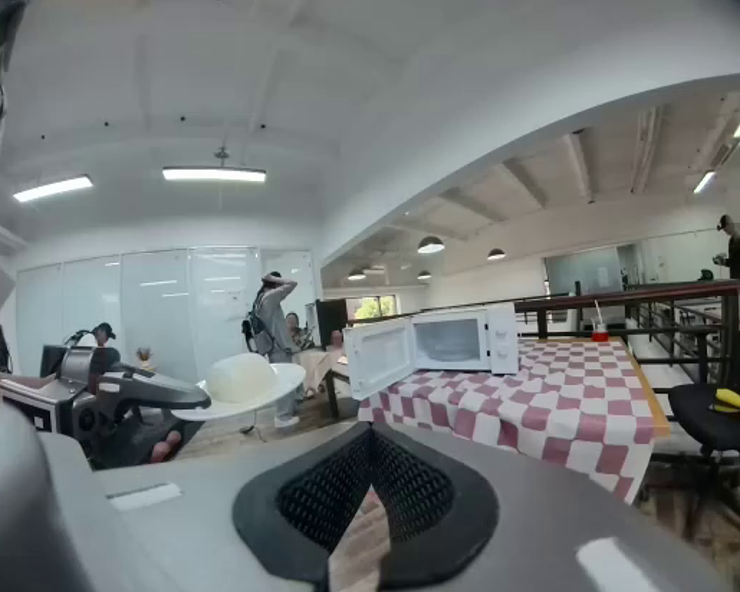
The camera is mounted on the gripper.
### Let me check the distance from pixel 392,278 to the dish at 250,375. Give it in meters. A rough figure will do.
Looks like 6.47 meters.

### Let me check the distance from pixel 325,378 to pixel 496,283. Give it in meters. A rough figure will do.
Looks like 5.38 meters.

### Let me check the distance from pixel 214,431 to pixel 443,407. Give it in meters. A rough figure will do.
Looks like 2.57 meters.

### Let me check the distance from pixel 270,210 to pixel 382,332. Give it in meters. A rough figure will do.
Looks like 3.66 meters.

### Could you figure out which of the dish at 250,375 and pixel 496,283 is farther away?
Pixel 496,283 is further away.

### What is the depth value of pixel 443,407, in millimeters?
Looks like 630 millimeters.

